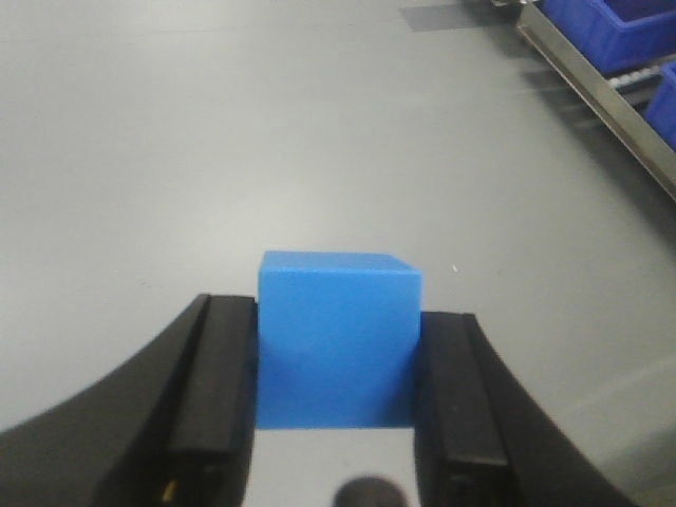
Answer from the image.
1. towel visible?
No.
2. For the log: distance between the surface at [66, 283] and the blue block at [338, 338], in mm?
I get 1148 mm.
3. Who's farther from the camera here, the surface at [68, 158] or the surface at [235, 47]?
The surface at [235, 47] is deeper.
